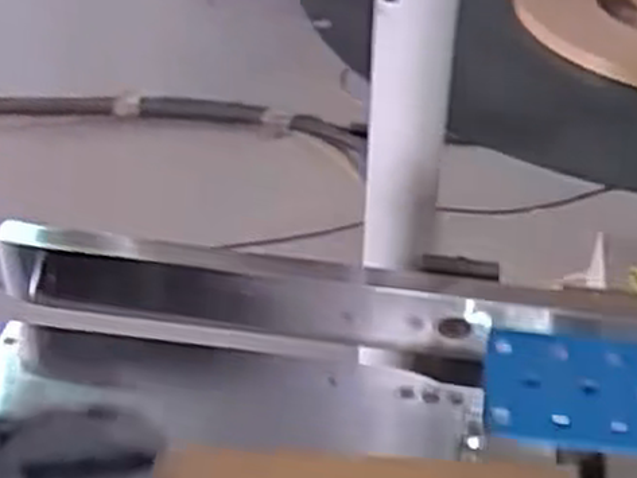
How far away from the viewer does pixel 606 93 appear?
0.935m

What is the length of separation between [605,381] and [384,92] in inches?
12.41

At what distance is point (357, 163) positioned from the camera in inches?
87.83

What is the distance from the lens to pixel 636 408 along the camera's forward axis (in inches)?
20.05

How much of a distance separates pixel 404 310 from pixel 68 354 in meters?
0.208

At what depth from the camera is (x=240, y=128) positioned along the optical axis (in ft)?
7.420

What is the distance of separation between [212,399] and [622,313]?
0.258 metres

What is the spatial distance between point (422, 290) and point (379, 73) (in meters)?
0.210

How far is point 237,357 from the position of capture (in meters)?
0.642

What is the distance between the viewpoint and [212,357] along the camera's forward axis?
0.645 m

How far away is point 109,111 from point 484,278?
5.882 feet

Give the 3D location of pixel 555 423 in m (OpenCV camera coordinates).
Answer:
(0.122, 0.095, 0.514)

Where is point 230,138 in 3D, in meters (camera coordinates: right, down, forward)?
(-0.184, -0.218, 2.260)

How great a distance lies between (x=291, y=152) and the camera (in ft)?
7.338

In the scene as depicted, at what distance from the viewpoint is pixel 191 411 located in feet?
2.131

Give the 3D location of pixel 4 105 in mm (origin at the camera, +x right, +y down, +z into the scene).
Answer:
(-657, -282, 2287)

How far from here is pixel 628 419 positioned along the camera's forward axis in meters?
0.509
